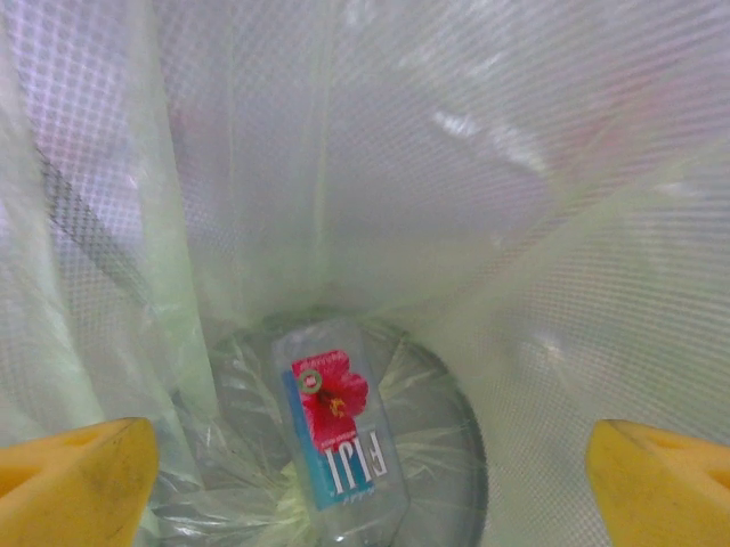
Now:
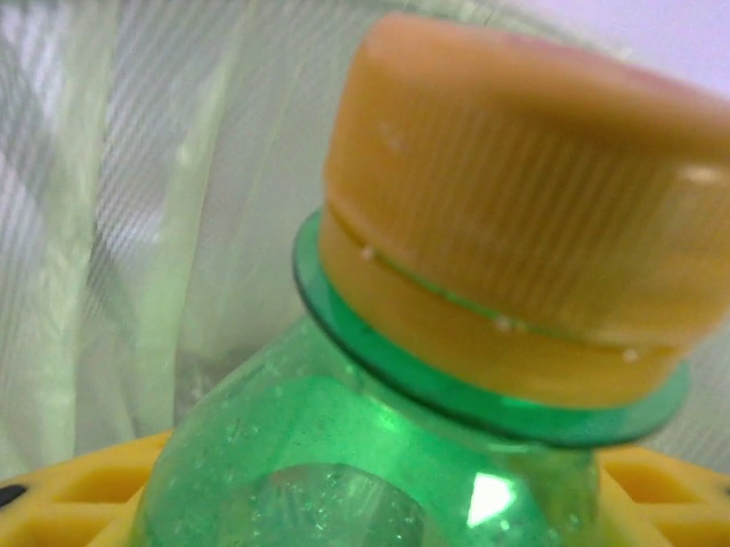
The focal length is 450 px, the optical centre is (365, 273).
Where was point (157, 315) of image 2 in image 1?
[170, 279]
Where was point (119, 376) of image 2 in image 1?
[145, 347]
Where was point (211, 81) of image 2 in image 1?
out of view
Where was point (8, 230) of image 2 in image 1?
out of view
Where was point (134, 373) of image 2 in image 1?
[162, 343]
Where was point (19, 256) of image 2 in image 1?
out of view
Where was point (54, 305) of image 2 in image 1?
[42, 269]
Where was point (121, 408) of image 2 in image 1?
[157, 380]
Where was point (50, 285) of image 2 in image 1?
[30, 246]
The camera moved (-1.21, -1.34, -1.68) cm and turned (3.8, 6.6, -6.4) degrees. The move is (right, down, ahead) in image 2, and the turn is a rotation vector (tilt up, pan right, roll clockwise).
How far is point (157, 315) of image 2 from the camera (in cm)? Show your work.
Match in image 1: (170, 279)
Lens distortion: small
Without the rotation = (170, 279) rotated by (-3.8, -6.6, 6.4) degrees = (103, 284)
Disparity in x = 103 - 157 = -54 px
Pixels from centre = 103 - 365 = -262 px
Depth = (focal length * move right - pixels from centre * move ahead) / disparity = (450 * (-1.21) - (-262) * (-1.68)) / (-54) = (-544.5 - 440.16) / (-54) = -984.66 / (-54) = 18.2 cm
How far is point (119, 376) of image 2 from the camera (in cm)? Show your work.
Match in image 1: (145, 347)
Lens distortion: small
Without the rotation = (145, 347) rotated by (-3.8, -6.6, 6.4) degrees = (64, 354)
Disparity in x = 64 - 119 = -55 px
Pixels from centre = 64 - 365 = -301 px
Depth = (focal length * move right - pixels from centre * move ahead) / disparity = (450 * (-1.21) - (-301) * (-1.68)) / (-55) = (-544.5 - 505.68) / (-55) = -1050.18 / (-55) = 19.1 cm
